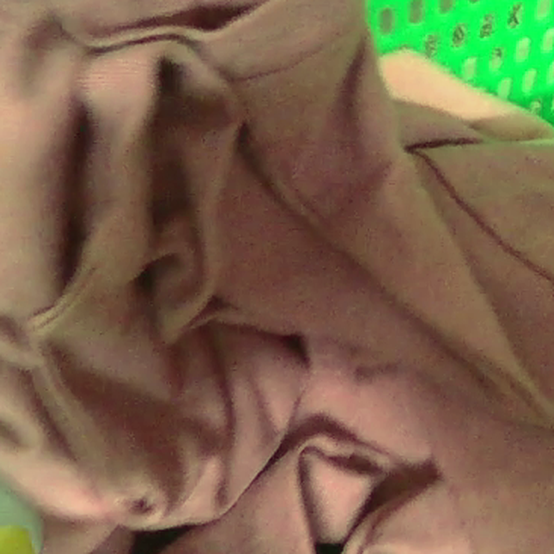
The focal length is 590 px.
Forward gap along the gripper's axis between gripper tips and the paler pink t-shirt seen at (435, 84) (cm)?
8.3 centimeters.
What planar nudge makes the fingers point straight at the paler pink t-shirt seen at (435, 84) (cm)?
Right by 3.1 centimeters, up by 6.4 centimeters.
